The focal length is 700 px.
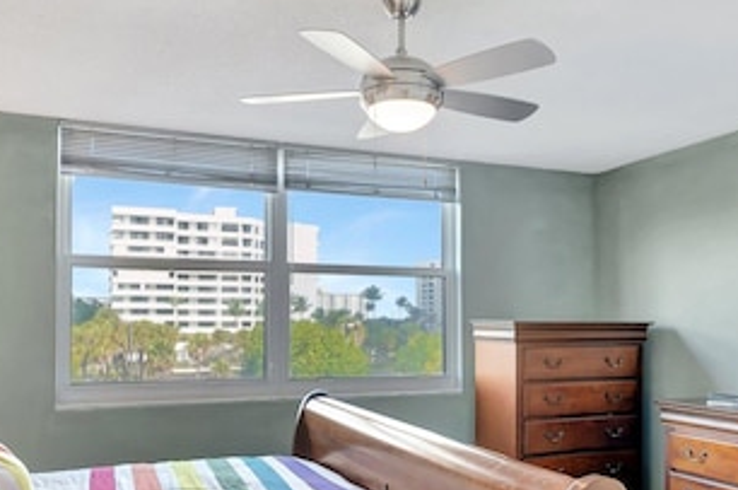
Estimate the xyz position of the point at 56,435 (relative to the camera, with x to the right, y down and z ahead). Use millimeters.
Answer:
(-1624, 1002, 3583)

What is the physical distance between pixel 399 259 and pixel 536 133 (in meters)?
1.15

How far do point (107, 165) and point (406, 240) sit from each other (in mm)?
1819

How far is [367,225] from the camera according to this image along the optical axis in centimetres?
448

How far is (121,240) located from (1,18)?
1.53 m

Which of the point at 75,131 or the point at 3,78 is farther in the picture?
the point at 75,131

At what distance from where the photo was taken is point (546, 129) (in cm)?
388

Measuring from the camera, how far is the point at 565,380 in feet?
13.2

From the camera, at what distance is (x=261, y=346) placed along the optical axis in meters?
4.12

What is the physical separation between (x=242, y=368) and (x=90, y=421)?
0.87 m

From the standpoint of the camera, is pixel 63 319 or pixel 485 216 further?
pixel 485 216

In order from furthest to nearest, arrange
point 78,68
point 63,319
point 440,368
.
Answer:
point 440,368 > point 63,319 > point 78,68

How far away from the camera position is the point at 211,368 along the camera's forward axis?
158 inches

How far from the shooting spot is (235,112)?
366 centimetres

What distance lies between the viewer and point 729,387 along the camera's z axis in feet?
12.5

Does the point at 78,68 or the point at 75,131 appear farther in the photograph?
the point at 75,131

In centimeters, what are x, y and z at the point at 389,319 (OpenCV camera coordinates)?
(13, 49, 444)

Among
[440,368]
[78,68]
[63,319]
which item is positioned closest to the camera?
[78,68]

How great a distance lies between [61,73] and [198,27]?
84cm

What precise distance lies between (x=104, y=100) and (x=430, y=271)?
7.04ft

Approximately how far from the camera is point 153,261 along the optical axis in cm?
398

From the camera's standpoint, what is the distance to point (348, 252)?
14.4 feet

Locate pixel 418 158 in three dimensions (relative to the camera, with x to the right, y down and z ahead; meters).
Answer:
(0.32, -0.53, 4.52)
